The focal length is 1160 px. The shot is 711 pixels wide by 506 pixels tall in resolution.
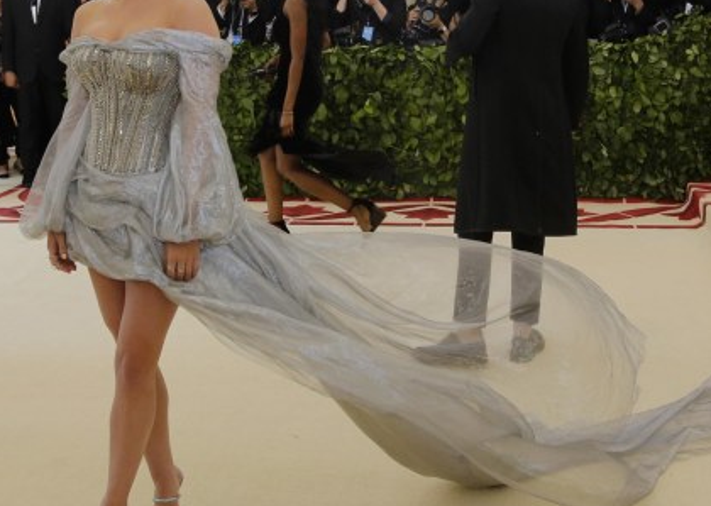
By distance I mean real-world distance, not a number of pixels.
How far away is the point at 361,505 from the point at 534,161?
1562 millimetres

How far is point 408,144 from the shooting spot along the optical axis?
7.71 metres

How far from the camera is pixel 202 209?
9.26 feet

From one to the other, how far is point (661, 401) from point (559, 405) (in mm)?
1013

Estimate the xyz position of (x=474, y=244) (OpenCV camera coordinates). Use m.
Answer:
(0.35, -0.03, 3.43)

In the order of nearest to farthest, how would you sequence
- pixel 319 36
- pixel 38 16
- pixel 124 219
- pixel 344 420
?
pixel 124 219
pixel 344 420
pixel 319 36
pixel 38 16

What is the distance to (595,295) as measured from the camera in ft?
11.3

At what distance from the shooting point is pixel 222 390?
14.4ft

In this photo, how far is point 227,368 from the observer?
4.62 meters

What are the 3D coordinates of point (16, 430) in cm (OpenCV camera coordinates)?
(-116, 61, 400)

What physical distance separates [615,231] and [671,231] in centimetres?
32

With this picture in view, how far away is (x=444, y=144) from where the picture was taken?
7.68m

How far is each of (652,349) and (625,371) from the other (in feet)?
4.54

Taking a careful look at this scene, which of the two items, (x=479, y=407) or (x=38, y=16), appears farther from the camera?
(x=38, y=16)

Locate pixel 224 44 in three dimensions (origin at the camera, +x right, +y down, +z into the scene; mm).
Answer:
(-329, -522, 2889)

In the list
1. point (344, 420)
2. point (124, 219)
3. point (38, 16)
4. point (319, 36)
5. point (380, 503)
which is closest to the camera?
point (124, 219)

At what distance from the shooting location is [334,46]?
7.90 m

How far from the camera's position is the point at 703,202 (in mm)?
7111

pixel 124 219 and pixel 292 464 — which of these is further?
pixel 292 464

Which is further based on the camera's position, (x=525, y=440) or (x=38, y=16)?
(x=38, y=16)

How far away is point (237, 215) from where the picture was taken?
9.74 ft

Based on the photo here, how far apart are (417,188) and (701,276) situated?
243cm

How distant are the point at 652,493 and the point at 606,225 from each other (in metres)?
3.72
